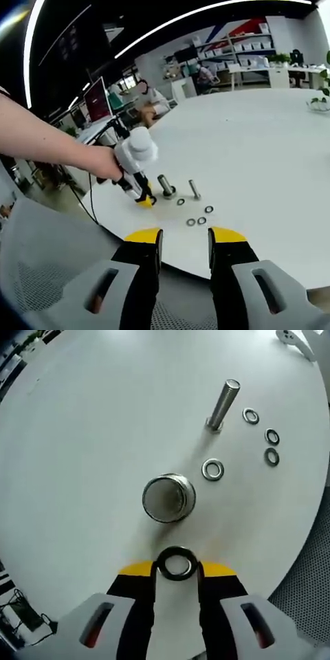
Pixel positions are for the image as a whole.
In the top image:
What's the length of the vector from the stud at pixel column 166, row 186 to point column 120, row 78 in inches? -> 214.0 inches
Of the stud at pixel column 166, row 186 and point column 234, row 110, which is a longer way from the camera? -> Point column 234, row 110
Figure out whether point column 216, row 46 or point column 144, row 177 is nearer the camera. -> Point column 144, row 177
Give me the range from the camera to point column 122, row 176. (Unit: inches) -> 11.4 inches
What's the range from the camera to point column 120, row 78 in inches? -> 175.1 inches
